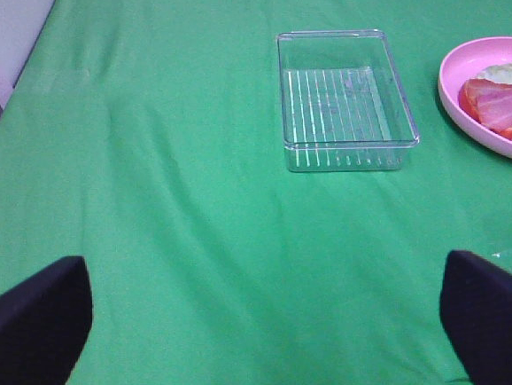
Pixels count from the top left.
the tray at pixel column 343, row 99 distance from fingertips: 44.2 cm
